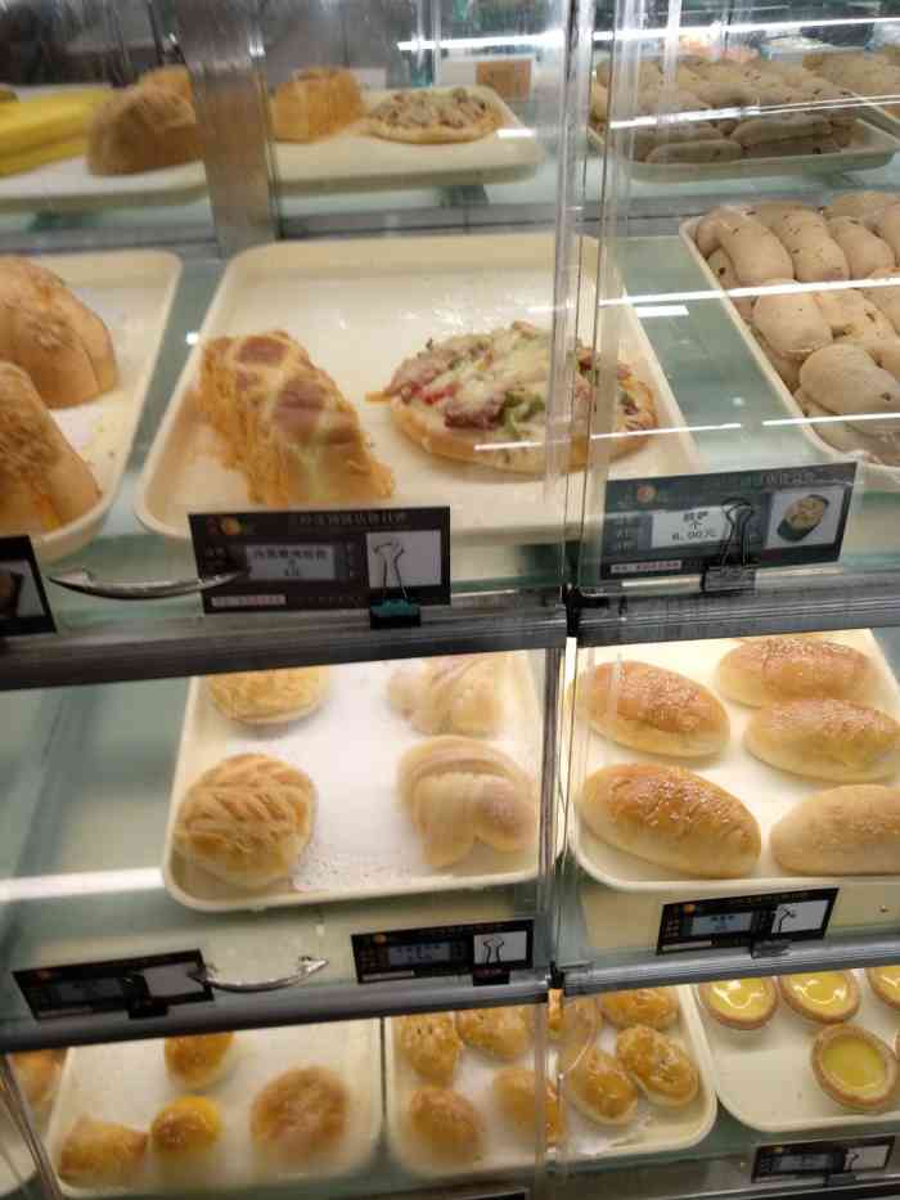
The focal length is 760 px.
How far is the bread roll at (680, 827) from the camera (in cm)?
59.8
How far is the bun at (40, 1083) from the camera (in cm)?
73.1
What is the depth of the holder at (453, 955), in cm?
51.4
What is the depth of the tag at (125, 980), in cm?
51.3
